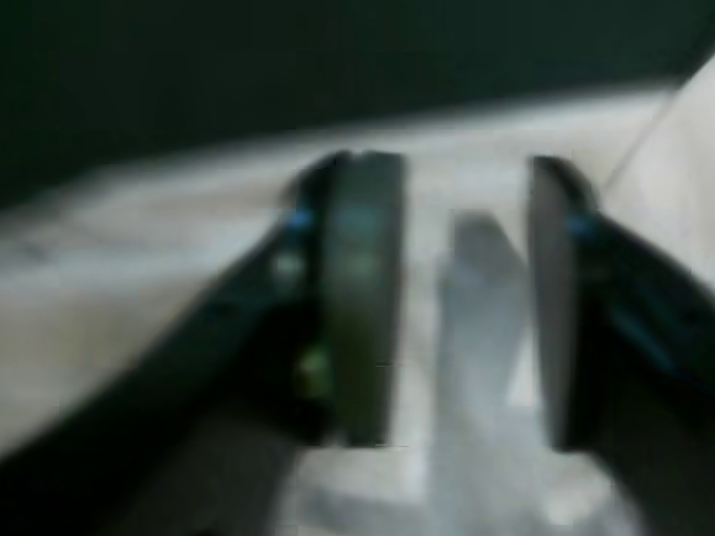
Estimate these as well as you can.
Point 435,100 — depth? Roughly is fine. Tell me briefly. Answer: Point 435,100 appears at a camera distance of 7 inches.
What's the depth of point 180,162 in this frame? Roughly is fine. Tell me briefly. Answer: Point 180,162 sits 9 inches from the camera.
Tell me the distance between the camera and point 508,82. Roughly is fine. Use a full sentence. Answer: From where the picture was taken, point 508,82 is about 7 inches away.
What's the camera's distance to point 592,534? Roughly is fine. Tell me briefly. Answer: The image puts point 592,534 at a depth of 7 inches.
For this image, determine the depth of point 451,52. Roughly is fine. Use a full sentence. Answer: Seen from the camera, point 451,52 lies at a depth of 7 inches.
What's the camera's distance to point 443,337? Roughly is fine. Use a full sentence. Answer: The estimated depth of point 443,337 from the camera is 7 inches.
